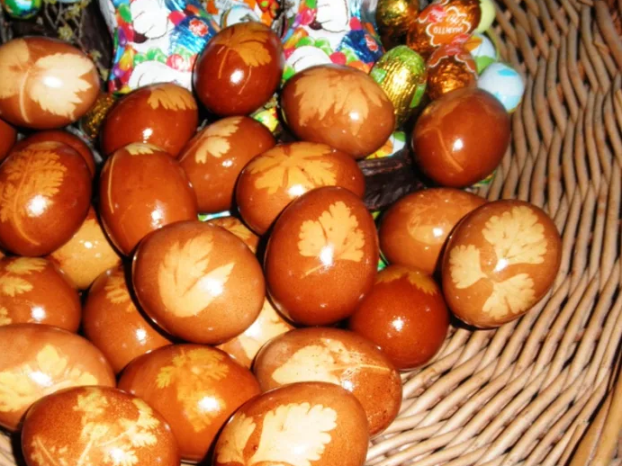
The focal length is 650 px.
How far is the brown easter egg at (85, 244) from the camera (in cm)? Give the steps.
Edges: (49, 258), (96, 215)
Actual span ~ 3.1 cm
Span in the image = sqrt((96 - 49)**2 + (258 - 215)**2) = 64 px
Depth = focal length * actual span / span in the image = 650 * 3.1 / 64 = 31.5 cm
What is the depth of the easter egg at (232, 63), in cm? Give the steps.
Edges: (238, 23), (238, 115)
Actual span ~ 4.7 cm
Span in the image = 115 - 23 = 92 px
Depth = focal length * actual span / span in the image = 650 * 4.7 / 92 = 33.2 cm
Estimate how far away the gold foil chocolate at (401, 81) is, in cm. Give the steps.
Edges: (406, 45), (395, 128)
Actual span ~ 4.5 cm
Span in the image = sqrt((406 - 395)**2 + (128 - 45)**2) = 84 px
Depth = focal length * actual span / span in the image = 650 * 4.5 / 84 = 34.8 cm
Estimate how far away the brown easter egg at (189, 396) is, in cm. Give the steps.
Edges: (127, 364), (207, 455)
Actual span ~ 4.9 cm
Span in the image = sqrt((207 - 127)**2 + (455 - 364)**2) = 121 px
Depth = focal length * actual span / span in the image = 650 * 4.9 / 121 = 26.3 cm
